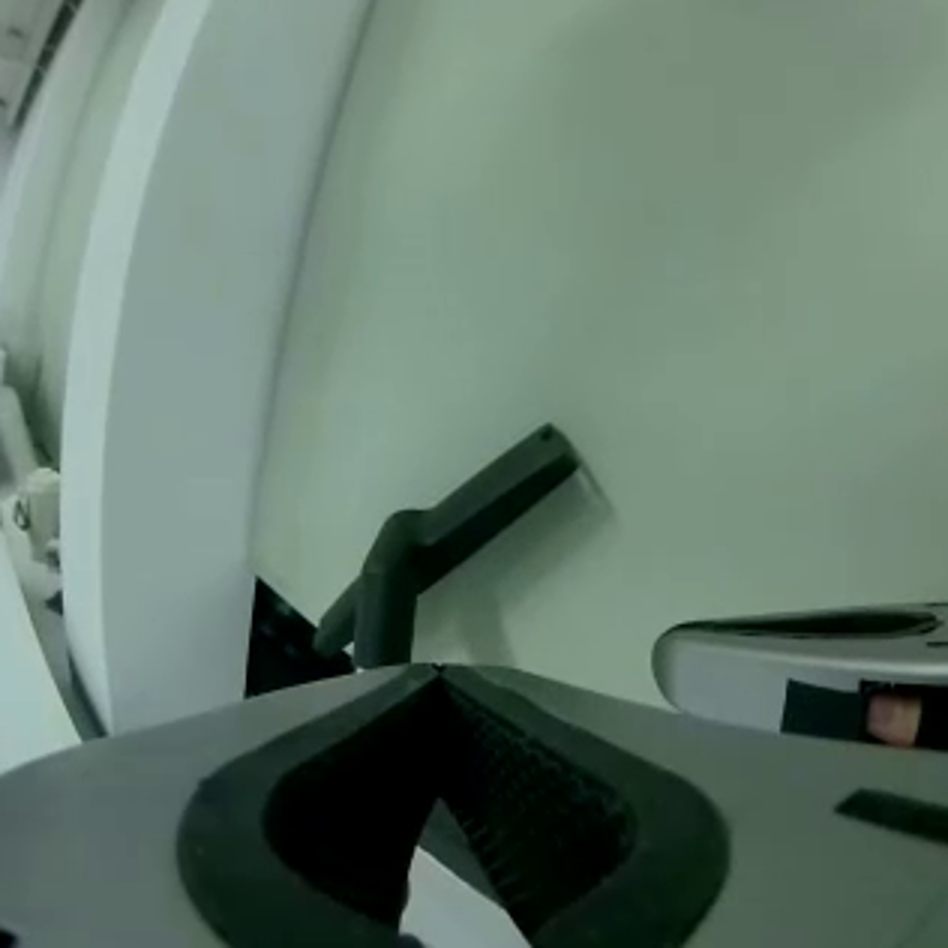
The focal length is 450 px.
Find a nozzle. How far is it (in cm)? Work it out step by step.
Pixel: (454, 529)
Edge pixels: (350, 644), (546, 424)
Apparent size = √((546 − 350)² + (644 − 424)²) = 295 px
Physical size ≈ 19.2 cm
Distance from the camera = focal length × physical size / apparent size = 450 × 19.2 / 295 = 29.3 cm
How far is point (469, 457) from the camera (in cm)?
34.1
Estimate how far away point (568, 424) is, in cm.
29.5
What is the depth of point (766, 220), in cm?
21.7
